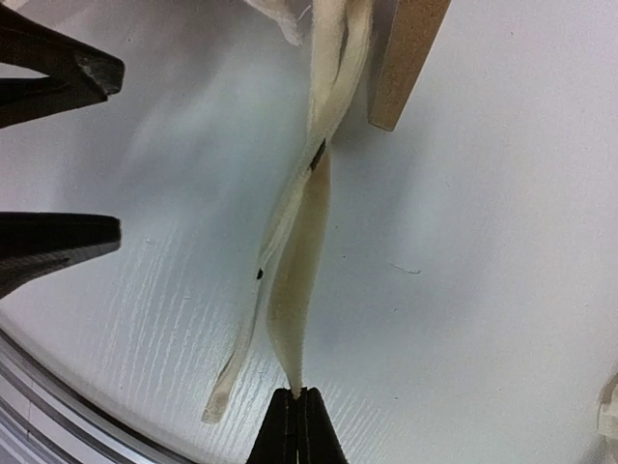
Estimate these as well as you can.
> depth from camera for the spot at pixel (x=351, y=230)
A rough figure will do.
0.15 m
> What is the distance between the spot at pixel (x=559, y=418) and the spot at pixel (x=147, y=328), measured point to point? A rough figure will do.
0.26 m
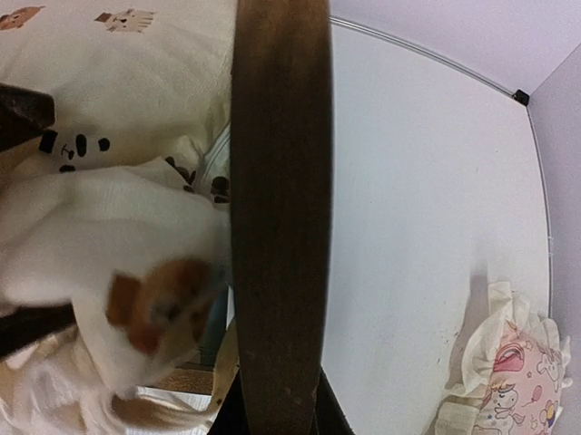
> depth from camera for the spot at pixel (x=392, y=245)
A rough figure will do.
0.30 m
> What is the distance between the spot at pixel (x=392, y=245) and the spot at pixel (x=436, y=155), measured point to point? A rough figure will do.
0.14 m
